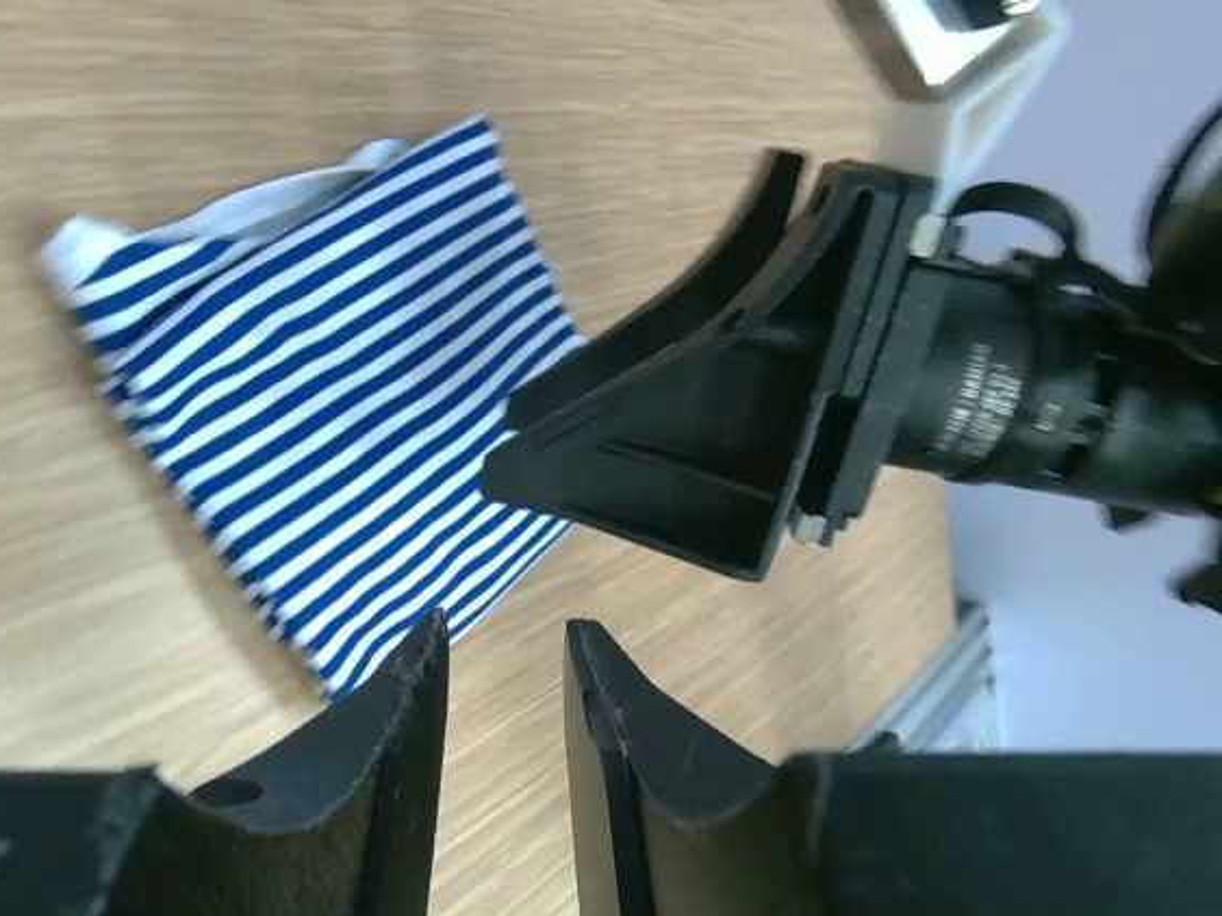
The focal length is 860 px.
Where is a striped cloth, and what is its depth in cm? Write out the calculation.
Pixel: (313, 346)
Edges: (262, 185), (471, 624)
Apparent size = √((471 - 262)² + (624 - 185)²) = 486 px
Real size ≈ 17.0 cm
Distance = focal length × real size / apparent size = 860 × 17.0 / 486 = 30.1 cm
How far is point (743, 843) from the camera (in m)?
0.044
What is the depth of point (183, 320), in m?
0.245
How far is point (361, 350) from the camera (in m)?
0.290
